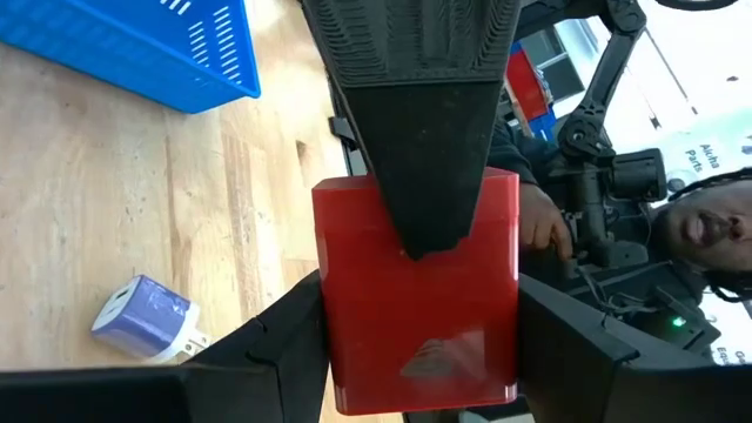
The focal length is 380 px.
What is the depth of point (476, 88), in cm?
6.9
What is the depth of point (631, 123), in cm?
326.1
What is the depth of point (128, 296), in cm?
17.5
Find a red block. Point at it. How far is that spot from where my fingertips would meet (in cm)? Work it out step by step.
Where the fingertips would meet: at (414, 282), depth ≈ 11.0 cm
Red block: at (421, 315), depth ≈ 8.8 cm
Forward = object depth − fingertip depth = 8.8 − 11.0 = -2.2 cm
Right of the fingertips ≈ 0.0 cm
Down from the fingertips ≈ 0.4 cm
Distance = √(forward² + right² + down²) = √((-2.2)² + 0.0² + 0.4²) = 2.2 cm
